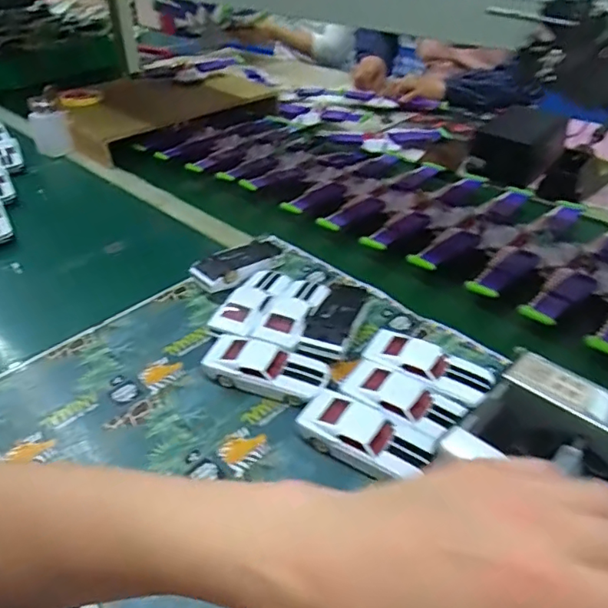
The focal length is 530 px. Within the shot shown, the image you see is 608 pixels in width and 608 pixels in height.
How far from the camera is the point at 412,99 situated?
4.046ft

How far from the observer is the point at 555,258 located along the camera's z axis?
27.60 inches

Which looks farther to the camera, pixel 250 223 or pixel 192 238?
pixel 250 223

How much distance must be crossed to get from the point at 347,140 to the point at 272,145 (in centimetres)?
14.9

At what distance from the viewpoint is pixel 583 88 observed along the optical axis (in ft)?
1.273

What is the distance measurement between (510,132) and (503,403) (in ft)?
2.667

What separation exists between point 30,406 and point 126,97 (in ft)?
3.086

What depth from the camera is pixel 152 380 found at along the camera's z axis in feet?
1.888

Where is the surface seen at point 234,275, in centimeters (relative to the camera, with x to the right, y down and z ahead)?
(-9.0, -3.7, 67.9)

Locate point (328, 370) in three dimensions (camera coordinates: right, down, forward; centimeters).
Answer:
(2.6, 7.0, 55.8)

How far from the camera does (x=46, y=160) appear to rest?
3.560 ft

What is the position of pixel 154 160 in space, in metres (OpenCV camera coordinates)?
(-0.299, -0.287, 1.057)

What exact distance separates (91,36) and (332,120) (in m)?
0.917

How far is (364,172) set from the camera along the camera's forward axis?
95.6 centimetres

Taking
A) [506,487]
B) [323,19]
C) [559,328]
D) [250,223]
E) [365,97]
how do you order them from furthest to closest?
[323,19], [365,97], [250,223], [559,328], [506,487]

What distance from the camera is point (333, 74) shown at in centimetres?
171.8

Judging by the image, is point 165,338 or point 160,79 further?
point 160,79

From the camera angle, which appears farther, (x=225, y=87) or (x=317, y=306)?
(x=225, y=87)

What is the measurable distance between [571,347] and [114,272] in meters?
0.620

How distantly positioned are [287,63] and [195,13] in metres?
0.370

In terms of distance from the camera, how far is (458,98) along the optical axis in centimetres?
124.2

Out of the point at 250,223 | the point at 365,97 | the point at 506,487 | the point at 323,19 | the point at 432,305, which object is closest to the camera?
the point at 506,487

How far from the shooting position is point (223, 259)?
0.702 metres
